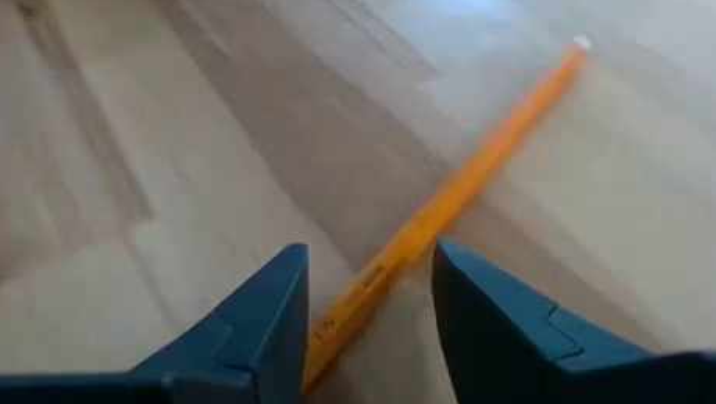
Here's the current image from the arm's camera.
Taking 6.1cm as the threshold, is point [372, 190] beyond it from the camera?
Yes

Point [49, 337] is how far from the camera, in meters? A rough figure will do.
Approximately 0.10m.

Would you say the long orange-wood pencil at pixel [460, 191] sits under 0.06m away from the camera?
No

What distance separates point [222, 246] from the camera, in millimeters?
Looks like 116mm.

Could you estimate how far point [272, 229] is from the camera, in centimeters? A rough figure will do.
About 12cm.

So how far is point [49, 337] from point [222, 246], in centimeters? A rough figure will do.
Around 4cm, point to point.

